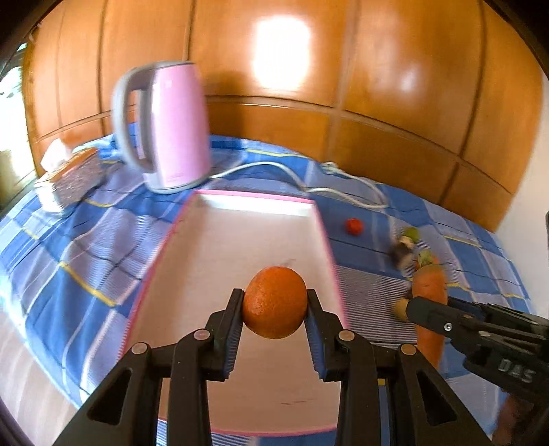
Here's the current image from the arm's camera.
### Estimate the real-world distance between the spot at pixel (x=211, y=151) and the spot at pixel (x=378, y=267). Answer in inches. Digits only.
18.2

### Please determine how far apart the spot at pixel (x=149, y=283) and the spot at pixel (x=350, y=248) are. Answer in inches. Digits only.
10.6

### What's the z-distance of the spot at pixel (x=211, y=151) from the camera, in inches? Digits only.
19.5

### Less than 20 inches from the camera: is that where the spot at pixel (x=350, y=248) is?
Yes.

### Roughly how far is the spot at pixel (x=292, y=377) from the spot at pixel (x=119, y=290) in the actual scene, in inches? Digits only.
8.1

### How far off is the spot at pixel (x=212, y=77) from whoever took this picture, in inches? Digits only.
15.4

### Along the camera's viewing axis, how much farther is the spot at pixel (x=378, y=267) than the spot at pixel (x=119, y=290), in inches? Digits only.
3.4

